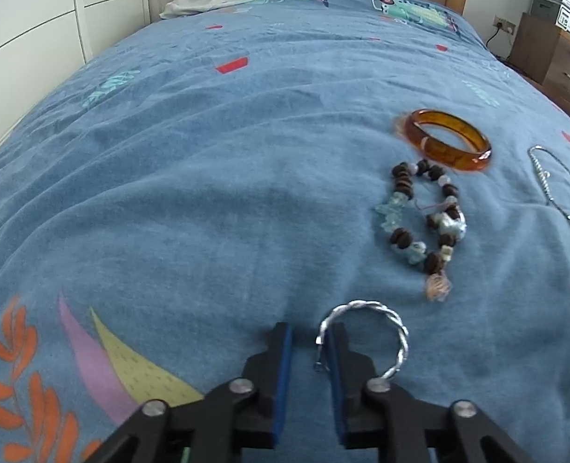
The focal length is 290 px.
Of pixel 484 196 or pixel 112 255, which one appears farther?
pixel 484 196

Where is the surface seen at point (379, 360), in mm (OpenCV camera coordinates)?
(38, 52, 103)

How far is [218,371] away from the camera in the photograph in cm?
10.0

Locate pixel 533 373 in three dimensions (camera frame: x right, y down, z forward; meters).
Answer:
(0.124, 0.069, 0.089)

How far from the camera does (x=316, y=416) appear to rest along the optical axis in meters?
0.090

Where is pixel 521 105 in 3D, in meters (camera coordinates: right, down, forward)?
(0.398, -0.233, 0.331)

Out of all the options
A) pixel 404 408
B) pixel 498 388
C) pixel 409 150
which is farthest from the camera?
pixel 409 150

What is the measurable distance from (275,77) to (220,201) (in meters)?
0.175

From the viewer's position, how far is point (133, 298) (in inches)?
4.60

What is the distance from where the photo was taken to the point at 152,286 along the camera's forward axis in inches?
4.75

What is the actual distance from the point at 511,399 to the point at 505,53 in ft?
6.984

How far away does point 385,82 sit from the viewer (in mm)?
261

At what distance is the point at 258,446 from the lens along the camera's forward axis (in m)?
0.061

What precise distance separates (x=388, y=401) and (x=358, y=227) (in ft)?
0.296

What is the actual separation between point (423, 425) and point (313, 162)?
14.5cm

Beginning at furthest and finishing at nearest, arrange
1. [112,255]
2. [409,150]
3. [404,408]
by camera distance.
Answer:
[409,150], [112,255], [404,408]

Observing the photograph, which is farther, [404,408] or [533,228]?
[533,228]

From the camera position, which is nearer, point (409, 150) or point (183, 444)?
point (183, 444)

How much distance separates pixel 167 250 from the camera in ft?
0.430

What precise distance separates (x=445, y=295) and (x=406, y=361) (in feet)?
0.131

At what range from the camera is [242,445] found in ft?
0.203

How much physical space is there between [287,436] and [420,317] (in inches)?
3.00

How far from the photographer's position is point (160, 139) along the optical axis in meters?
0.186
